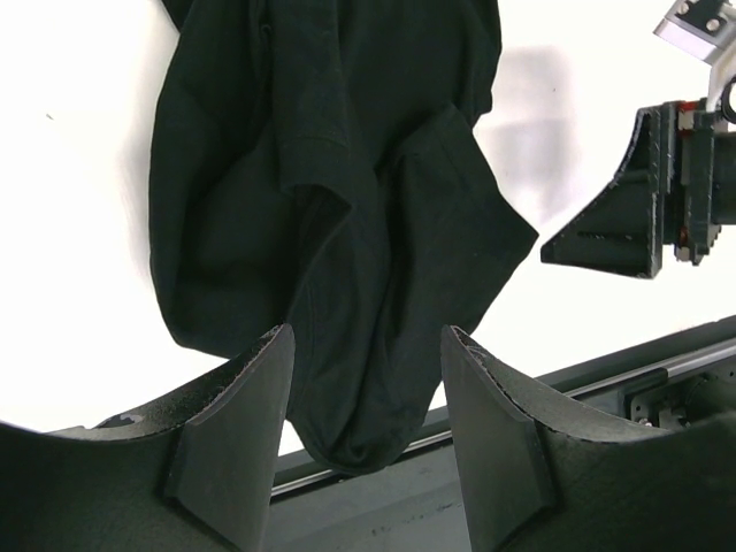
- is the spot at (263, 243) further away than 0.1 meters from cam
Return JSON.
- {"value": true}
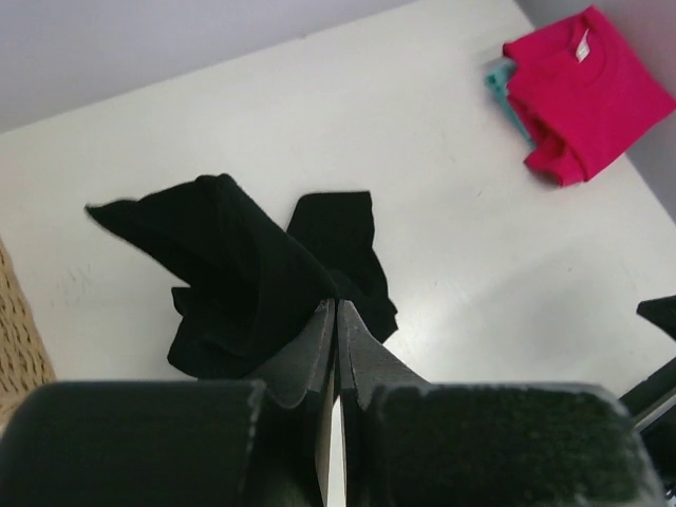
- is the spot at (70, 154) further away than 1.3 meters from cam
Return JSON.
- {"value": false}
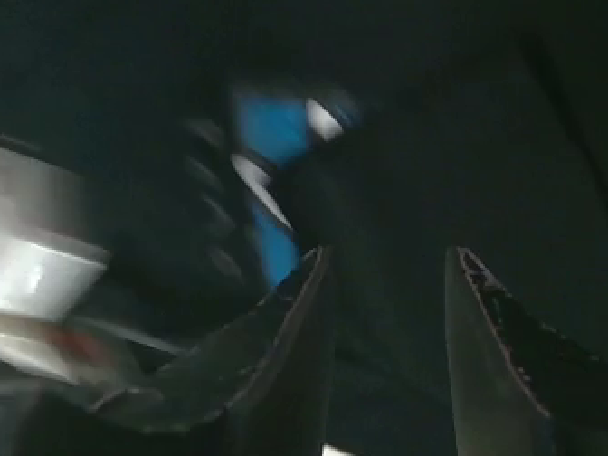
- is the spot at (551, 51) further away than 0.1 meters from cam
Return JSON.
- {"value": true}
